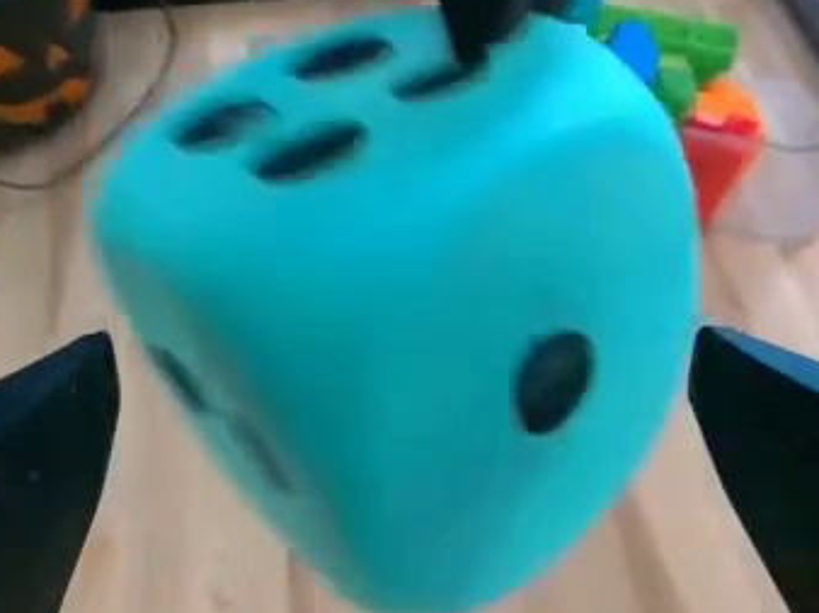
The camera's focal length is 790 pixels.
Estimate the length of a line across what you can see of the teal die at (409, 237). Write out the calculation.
Real size: about 10.2 cm
Opposite edges: (292, 45), (587, 529)
Size in the image = sqrt((587 - 292)^2 + (529 - 45)^2) = 567 px
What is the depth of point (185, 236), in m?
0.12
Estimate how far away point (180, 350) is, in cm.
12.6
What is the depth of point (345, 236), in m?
0.10
